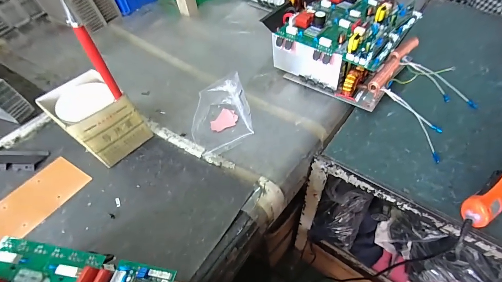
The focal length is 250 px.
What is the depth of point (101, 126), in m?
0.416
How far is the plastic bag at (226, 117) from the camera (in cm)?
49.7
